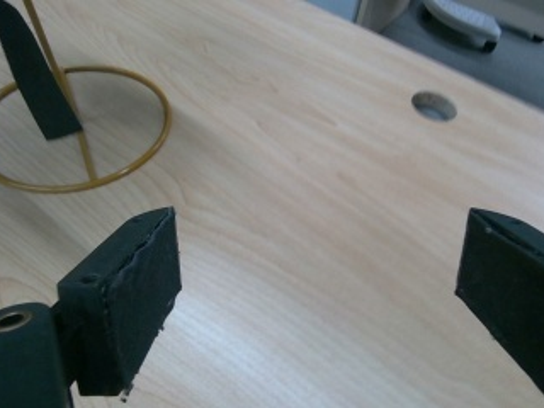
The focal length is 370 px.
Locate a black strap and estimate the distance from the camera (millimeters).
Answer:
(31, 72), 158 millimeters

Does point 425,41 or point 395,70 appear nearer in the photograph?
point 395,70

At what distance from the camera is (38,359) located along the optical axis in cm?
5.4

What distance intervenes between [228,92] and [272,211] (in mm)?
149

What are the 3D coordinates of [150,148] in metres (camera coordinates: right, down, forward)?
(-0.101, -0.046, 0.311)

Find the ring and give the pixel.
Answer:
[169, 113]

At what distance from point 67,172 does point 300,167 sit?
185 mm

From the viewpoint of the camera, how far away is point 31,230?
0.859ft

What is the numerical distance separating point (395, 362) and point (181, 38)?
390 mm

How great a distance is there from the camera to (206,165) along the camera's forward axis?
1.017 ft

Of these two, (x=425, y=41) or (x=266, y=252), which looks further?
(x=425, y=41)

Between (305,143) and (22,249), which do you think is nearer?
(22,249)

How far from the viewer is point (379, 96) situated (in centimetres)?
39.0

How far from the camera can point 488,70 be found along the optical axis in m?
1.556

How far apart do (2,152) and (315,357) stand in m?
0.286

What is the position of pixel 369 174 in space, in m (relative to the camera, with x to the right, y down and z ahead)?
(0.086, -0.026, 0.320)

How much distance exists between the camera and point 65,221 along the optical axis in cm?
26.8

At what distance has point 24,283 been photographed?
0.786 ft

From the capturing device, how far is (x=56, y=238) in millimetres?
259
